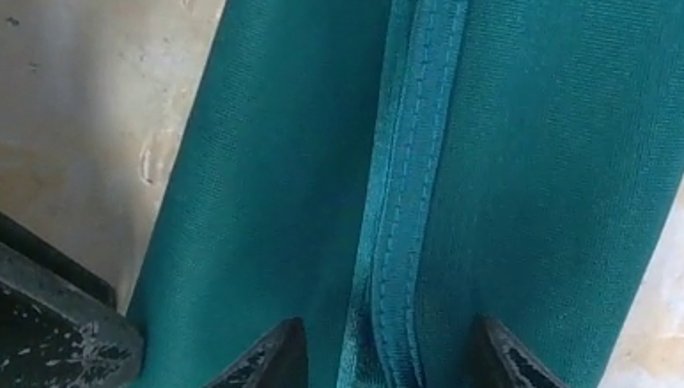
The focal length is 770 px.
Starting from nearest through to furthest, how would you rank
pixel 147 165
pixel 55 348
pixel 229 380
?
pixel 229 380
pixel 55 348
pixel 147 165

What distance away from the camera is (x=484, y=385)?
11.9 centimetres

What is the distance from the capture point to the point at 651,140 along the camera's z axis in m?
0.145

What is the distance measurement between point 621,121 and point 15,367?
118mm

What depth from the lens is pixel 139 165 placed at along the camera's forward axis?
156 mm

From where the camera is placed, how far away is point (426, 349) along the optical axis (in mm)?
147

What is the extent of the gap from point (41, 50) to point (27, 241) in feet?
0.120

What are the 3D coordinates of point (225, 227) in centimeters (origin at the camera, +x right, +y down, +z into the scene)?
(-2.2, 0.7, 15.1)

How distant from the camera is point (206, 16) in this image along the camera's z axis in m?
0.147

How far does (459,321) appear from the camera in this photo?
0.149m

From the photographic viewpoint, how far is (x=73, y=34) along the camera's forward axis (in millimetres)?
149

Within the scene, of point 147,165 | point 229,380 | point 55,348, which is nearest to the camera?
point 229,380

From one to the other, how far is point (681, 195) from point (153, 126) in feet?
0.352

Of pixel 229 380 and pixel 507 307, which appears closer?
pixel 229 380

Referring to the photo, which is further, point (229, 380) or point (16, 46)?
point (16, 46)

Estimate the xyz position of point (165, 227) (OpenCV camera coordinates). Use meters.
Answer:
(-0.034, 0.007, 0.153)

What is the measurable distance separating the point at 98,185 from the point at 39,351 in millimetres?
37

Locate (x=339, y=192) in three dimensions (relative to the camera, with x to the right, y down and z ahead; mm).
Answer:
(0, 0, 153)

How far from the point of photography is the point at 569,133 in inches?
5.70

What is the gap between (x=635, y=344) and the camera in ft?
0.536

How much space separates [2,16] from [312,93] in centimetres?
5.9

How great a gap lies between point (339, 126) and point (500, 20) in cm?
3.6
